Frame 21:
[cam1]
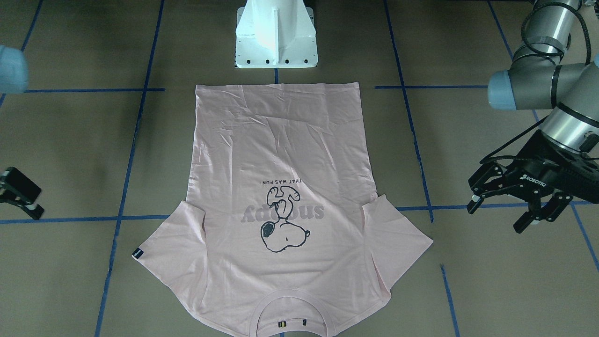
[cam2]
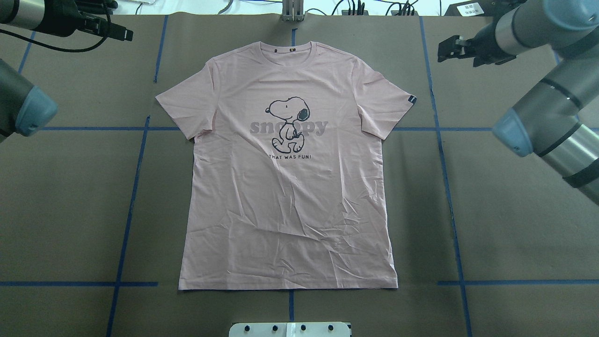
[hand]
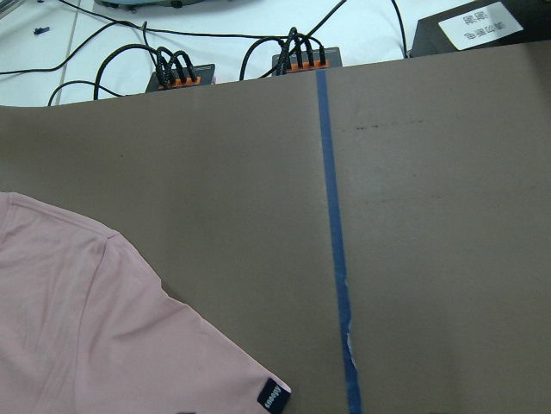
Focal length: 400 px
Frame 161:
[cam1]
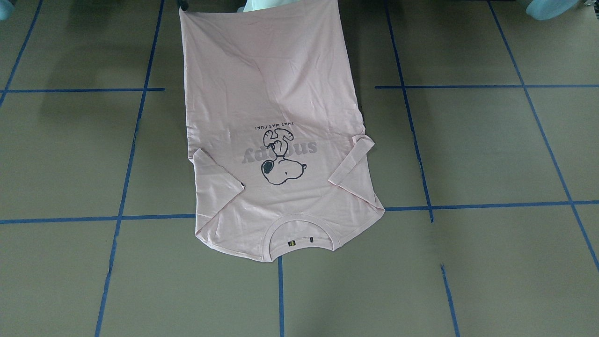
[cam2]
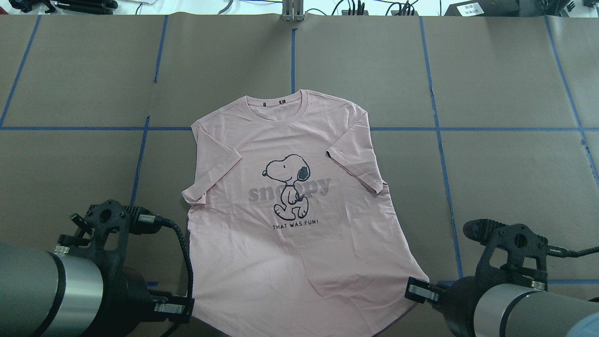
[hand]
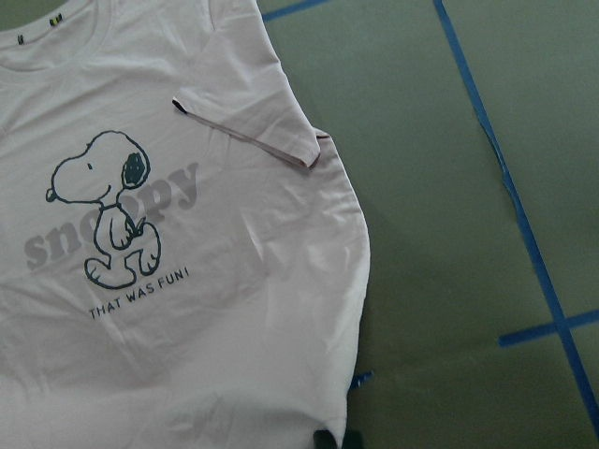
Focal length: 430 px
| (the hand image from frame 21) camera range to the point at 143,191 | 39.7 cm |
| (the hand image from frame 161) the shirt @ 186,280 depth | 43.7 cm |
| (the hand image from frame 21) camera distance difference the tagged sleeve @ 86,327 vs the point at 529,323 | 4.7 cm |
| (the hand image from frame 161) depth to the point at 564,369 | 38.6 cm |
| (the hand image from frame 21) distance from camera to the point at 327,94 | 41.2 cm |
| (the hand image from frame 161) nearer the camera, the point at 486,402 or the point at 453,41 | the point at 486,402 |
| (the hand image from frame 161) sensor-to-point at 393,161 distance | 44.3 cm |
